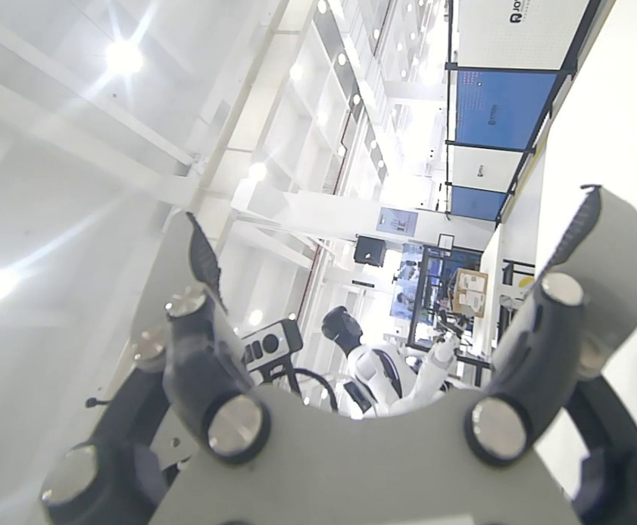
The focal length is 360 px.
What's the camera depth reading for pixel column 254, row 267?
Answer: 7.82 m
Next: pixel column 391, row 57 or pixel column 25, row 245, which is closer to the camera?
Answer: pixel column 25, row 245
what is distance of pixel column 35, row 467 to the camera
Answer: 6.46 m
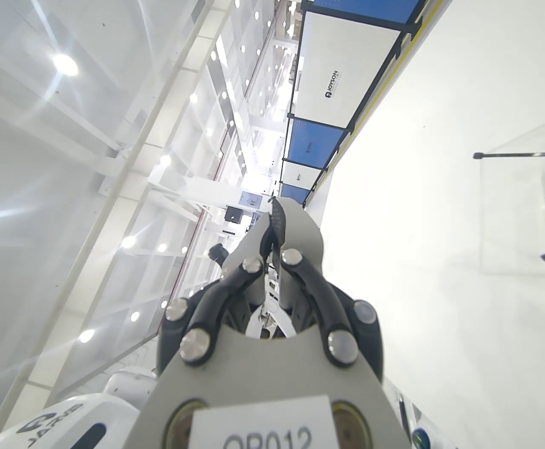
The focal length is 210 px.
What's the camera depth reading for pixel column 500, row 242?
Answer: 0.16 m
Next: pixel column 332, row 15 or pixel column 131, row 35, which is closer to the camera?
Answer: pixel column 332, row 15
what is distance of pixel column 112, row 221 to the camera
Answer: 5.06 m
